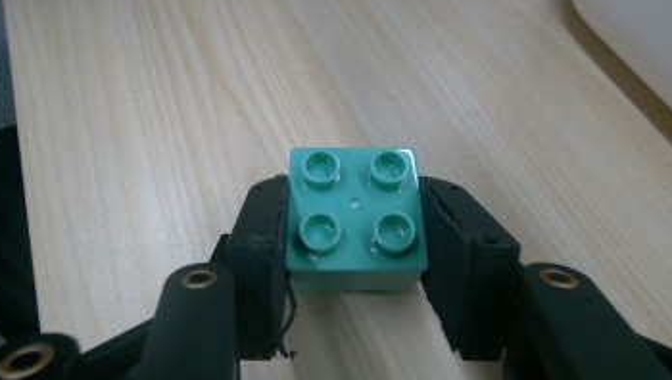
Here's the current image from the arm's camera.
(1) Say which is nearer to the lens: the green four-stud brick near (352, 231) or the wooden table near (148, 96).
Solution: green four-stud brick
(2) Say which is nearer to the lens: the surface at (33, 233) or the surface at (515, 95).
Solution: surface at (33, 233)
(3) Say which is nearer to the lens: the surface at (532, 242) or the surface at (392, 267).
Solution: surface at (392, 267)
